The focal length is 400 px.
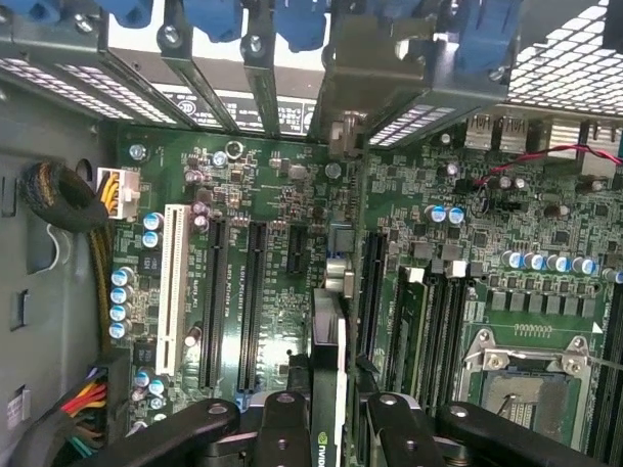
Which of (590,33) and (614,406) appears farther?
(614,406)

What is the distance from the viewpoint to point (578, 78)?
14.0 cm

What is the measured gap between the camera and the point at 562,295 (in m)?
0.220

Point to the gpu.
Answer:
[327, 348]

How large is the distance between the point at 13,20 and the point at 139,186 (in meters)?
0.115

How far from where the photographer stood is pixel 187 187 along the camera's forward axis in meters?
0.208

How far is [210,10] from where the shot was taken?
0.087 m

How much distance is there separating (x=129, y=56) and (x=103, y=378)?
0.151 m

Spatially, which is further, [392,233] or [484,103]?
[392,233]

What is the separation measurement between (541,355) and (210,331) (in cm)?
18.2

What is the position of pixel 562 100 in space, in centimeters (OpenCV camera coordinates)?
(10.3, -5.5, 16.5)

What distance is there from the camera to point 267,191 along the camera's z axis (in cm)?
21.0

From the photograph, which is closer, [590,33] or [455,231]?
[590,33]

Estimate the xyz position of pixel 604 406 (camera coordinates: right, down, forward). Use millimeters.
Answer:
(169, 100, 228)

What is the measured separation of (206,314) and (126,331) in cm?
4.2

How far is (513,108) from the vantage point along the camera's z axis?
178 millimetres

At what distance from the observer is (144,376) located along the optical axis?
206mm

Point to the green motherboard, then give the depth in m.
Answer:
(251,186), 0.210 m

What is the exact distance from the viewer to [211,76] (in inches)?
4.55

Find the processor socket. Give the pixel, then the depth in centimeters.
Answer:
[525, 376], 22.3 centimeters
